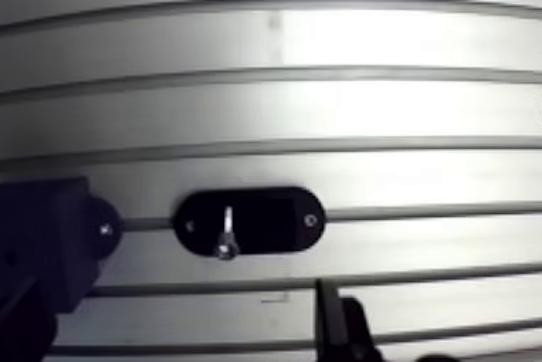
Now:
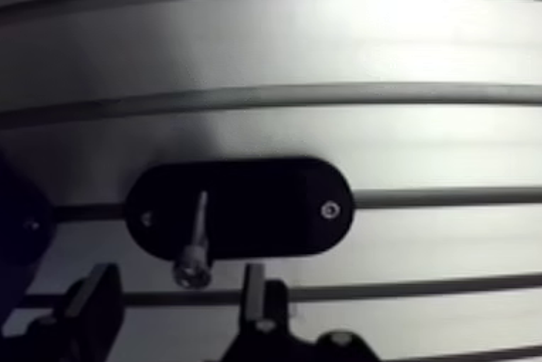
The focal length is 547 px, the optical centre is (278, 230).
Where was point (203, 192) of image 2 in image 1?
[228, 206]
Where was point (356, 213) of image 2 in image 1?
[327, 225]
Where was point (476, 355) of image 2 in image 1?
[420, 334]
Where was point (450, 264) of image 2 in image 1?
[395, 262]
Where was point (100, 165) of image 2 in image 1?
[156, 191]
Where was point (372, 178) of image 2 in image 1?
[338, 200]
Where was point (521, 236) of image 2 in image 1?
[444, 240]
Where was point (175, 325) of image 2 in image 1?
[201, 310]
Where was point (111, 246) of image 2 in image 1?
[160, 249]
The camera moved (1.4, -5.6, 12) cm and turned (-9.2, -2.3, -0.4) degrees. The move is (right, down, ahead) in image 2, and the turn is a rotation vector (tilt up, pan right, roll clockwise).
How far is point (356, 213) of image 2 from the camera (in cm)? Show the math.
In image 1: (327, 225)
Lens distortion: small
With the camera's turn undone = (327, 225) rotated by (9.2, 2.3, 0.4) degrees = (350, 136)
Shift in y = 136 - 213 = -77 px
Pixels from centre = 136 - 230 = -94 px
Depth = (focal length · move down - pixels from centre · move ahead) / shift = (547 · (-5.6) - (-94) · 12) / (-77) = (-3063.2 - (-1128)) / (-77) = -1935.2 / (-77) = 25.1 cm
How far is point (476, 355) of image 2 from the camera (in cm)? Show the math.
In image 1: (420, 334)
Lens distortion: too large to triangulate
Depth by eye ≈ 29.3 cm
